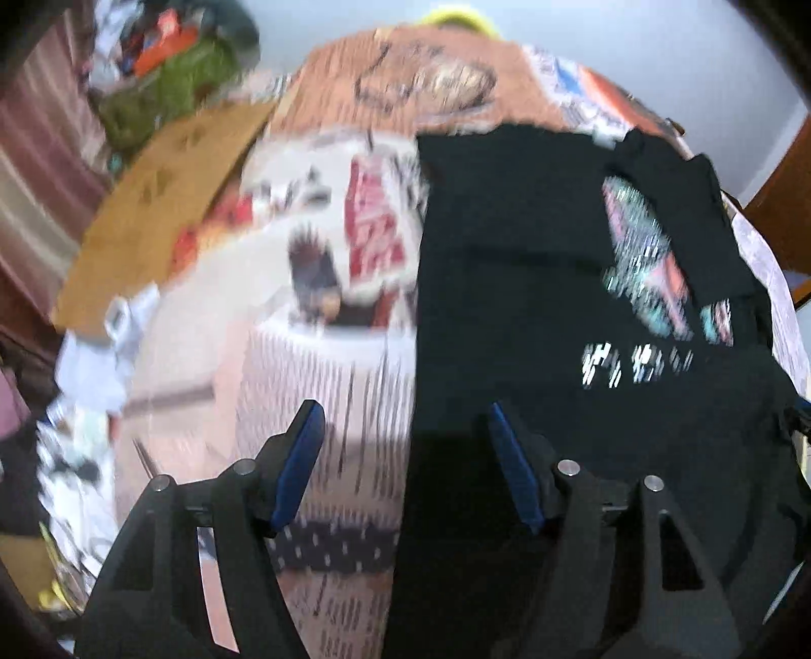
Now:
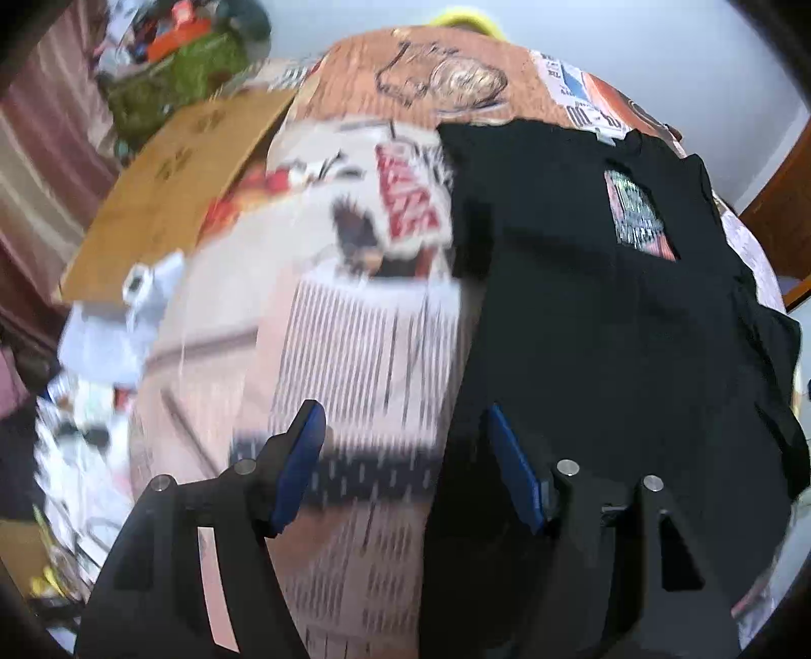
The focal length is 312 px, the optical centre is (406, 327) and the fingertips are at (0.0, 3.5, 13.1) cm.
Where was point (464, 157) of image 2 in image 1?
[440, 173]
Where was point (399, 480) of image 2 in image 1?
[351, 548]
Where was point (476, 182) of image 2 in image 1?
[453, 200]
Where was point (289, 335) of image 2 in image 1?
[244, 391]
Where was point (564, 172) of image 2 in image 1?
[555, 183]
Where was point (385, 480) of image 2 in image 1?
[339, 548]
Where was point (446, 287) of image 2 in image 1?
[407, 340]
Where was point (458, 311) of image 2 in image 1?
[415, 367]
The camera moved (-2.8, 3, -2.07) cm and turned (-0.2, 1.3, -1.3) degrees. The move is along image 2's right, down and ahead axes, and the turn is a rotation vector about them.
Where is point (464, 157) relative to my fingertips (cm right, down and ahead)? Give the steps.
In image 1: (440, 173)
Lens distortion: too large to triangulate
Depth by eye ≈ 24.3 cm
Right of the camera ≈ 5.1 cm
Down from the camera ≈ -15.0 cm
Offset = (right, down, depth) − fingertips = (5.1, -15.0, 24.3) − (0.0, 3.5, 13.1) = (5.1, -18.5, 11.2) cm
If I closed now, would that point be between the fingertips? no
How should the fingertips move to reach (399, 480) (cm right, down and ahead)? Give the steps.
In image 1: (351, 548)
Lens distortion: too large to triangulate
Depth by eye ≈ 13.9 cm
Right of the camera ≈ -0.3 cm
Down from the camera ≈ 7.4 cm
Offset = (right, down, depth) − fingertips = (-0.3, 7.4, 13.9) − (0.0, 3.5, 13.1) = (-0.3, 3.9, 0.8) cm
If I closed now, would that point be between the fingertips? no
